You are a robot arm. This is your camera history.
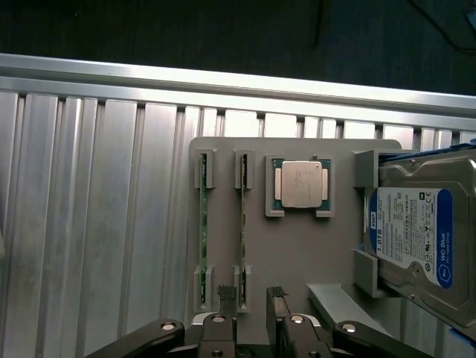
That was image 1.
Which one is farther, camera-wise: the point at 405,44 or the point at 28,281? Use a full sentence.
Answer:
Depth comparison of the point at 405,44 and the point at 28,281: the farther is the point at 405,44.
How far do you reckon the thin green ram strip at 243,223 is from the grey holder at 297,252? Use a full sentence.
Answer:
The Euclidean distance from the thin green ram strip at 243,223 to the grey holder at 297,252 measures 6.2 cm.
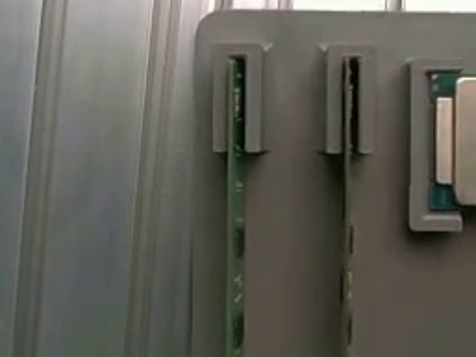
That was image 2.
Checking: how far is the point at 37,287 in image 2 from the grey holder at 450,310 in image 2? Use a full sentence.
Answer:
The direct distance between the point at 37,287 in image 2 and the grey holder at 450,310 in image 2 works out to 14.4 cm.
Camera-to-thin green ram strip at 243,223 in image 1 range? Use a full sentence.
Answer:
In camera coordinates, the thin green ram strip at 243,223 in image 1 has a depth of 27.4 cm.
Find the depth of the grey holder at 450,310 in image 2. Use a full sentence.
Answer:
The grey holder at 450,310 in image 2 sits 25.1 cm from the camera.
